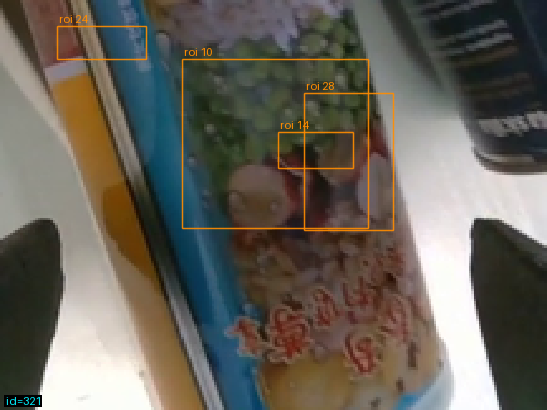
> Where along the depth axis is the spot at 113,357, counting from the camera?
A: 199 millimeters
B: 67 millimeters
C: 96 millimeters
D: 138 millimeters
A
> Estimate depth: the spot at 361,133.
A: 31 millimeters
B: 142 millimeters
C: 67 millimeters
B
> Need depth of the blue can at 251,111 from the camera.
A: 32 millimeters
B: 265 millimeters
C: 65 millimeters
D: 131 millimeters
D
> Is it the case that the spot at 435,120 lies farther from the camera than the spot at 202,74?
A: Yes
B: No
A
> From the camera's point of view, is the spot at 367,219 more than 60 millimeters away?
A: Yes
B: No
A
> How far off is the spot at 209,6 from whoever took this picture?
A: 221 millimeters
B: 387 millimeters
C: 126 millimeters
C
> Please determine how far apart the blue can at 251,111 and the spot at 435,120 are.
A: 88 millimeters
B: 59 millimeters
A
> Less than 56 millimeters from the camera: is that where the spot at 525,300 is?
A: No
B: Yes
A
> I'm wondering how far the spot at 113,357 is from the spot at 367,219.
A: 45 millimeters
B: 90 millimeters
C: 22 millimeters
B
